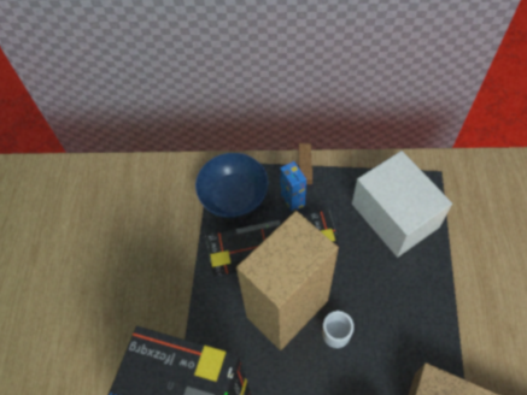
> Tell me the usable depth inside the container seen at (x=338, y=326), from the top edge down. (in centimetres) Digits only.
3.2
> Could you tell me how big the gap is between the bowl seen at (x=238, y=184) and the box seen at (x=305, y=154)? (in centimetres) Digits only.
4.9
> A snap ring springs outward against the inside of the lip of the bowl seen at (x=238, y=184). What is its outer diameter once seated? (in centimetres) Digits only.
10.4
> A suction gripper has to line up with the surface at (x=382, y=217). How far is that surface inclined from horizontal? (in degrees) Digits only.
89
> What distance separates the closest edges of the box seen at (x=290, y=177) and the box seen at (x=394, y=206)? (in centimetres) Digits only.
7.1
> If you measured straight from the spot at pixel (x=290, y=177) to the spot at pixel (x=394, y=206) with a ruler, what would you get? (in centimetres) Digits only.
14.7
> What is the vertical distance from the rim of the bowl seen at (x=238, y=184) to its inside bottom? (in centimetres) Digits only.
2.9
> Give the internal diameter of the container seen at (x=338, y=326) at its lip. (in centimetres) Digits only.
3.3
